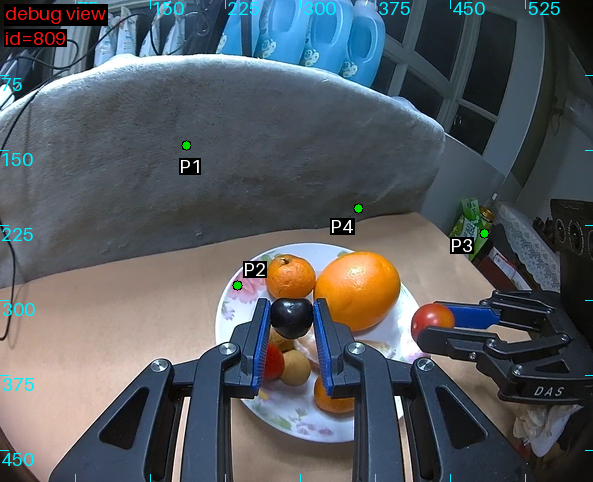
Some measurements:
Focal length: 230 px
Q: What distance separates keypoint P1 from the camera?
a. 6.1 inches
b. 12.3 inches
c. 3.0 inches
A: a
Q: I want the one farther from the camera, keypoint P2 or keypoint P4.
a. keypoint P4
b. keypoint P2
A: a
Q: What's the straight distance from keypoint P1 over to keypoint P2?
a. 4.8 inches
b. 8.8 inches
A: a
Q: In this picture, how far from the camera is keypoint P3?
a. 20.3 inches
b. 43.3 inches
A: a
